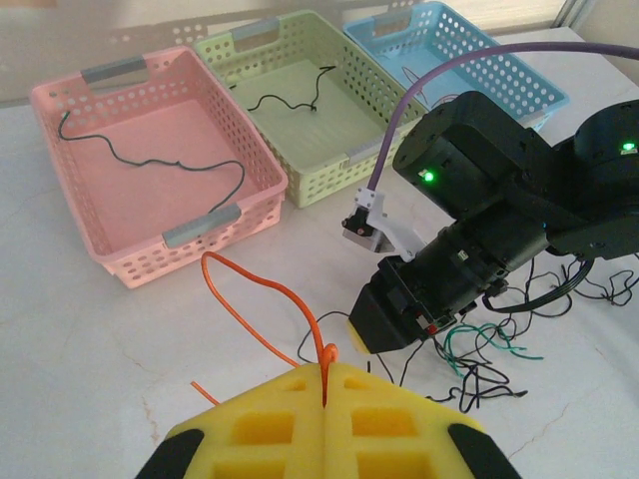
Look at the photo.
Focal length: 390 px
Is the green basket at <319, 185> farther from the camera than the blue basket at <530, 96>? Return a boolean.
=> false
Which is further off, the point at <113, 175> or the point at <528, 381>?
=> the point at <113, 175>
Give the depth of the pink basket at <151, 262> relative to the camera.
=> approximately 0.407 m
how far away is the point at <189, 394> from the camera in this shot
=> approximately 0.381 m
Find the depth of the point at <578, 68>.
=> approximately 0.740 m
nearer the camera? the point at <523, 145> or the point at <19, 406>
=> the point at <523, 145>
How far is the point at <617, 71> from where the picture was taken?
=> approximately 0.744 m
